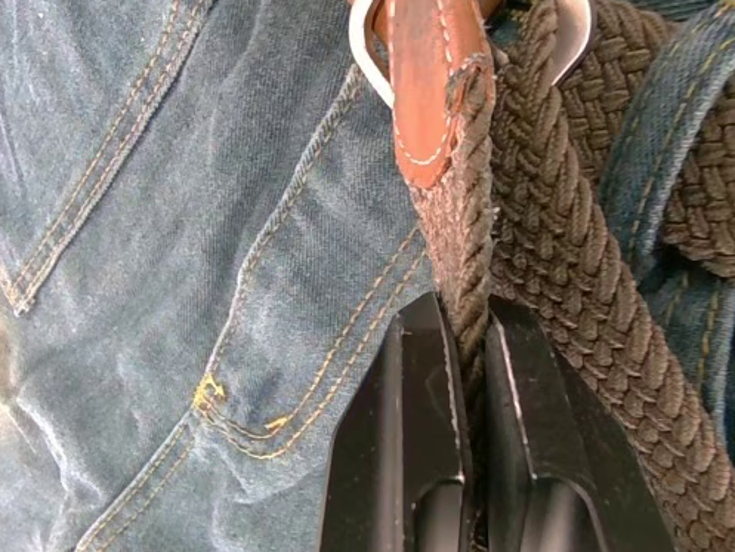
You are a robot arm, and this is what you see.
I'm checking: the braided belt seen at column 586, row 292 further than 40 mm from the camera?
yes
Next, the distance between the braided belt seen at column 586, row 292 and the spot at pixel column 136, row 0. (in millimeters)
164 mm
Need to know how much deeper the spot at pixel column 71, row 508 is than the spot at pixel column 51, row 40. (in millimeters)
51 mm
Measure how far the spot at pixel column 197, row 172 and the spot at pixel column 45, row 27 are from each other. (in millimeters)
85 mm
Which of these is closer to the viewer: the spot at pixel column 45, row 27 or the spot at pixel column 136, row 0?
the spot at pixel column 136, row 0
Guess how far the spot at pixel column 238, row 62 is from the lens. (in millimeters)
164 mm
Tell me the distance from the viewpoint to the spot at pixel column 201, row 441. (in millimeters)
207 mm
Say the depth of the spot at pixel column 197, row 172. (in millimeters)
183 mm
